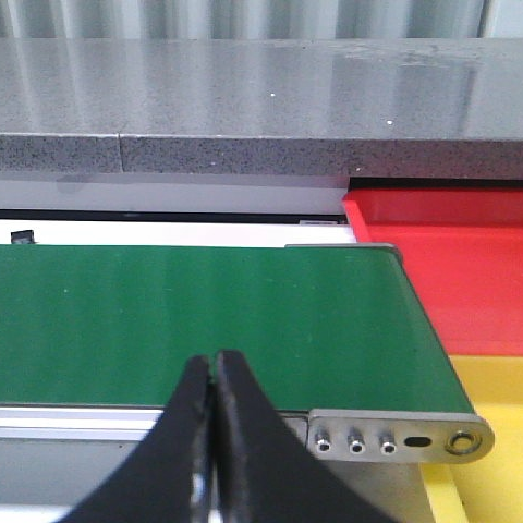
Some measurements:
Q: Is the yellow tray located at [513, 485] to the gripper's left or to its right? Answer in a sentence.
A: With respect to the fingers, the yellow tray located at [513, 485] is located on the right.
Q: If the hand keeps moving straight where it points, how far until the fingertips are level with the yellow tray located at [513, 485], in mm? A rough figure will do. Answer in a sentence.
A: The forward offset of the yellow tray located at [513, 485] from the gripper's fingertips along the gripper's pointing direction is 125 mm.
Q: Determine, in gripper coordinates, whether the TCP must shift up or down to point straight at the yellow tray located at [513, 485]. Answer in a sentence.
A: To aim directly at the yellow tray located at [513, 485], the end effector must shift, in its own frame, down.
